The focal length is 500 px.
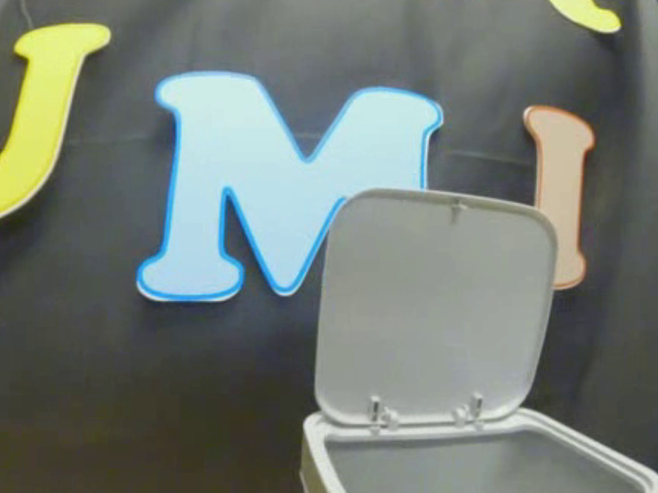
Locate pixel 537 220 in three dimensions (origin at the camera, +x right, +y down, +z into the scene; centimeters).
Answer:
(19.9, -3.4, 44.5)

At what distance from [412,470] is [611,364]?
0.650m

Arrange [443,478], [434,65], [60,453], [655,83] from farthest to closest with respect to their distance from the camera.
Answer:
[655,83], [434,65], [60,453], [443,478]

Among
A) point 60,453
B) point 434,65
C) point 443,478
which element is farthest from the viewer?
point 434,65

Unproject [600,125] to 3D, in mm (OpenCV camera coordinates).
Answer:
(581, -322, 930)

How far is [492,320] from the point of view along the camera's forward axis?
43.2 cm

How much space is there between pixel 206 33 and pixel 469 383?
0.652 meters

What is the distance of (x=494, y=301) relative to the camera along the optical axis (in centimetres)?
43.3

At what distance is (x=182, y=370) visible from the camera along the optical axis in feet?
2.040

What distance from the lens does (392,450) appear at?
39.0cm

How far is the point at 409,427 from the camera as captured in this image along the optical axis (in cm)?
39.8

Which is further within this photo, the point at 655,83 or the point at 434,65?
the point at 655,83

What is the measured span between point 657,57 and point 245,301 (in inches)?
49.06

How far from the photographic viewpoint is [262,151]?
0.667 metres

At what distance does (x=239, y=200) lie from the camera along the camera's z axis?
0.651 metres

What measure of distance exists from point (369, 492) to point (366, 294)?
0.669ft

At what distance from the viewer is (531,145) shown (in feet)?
2.806

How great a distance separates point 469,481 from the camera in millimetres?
409

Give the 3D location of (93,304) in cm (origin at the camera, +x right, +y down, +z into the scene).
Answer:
(-31.2, 7.8, 59.3)

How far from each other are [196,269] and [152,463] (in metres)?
0.321

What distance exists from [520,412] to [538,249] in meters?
0.180

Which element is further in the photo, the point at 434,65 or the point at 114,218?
the point at 434,65

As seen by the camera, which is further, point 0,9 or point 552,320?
point 552,320
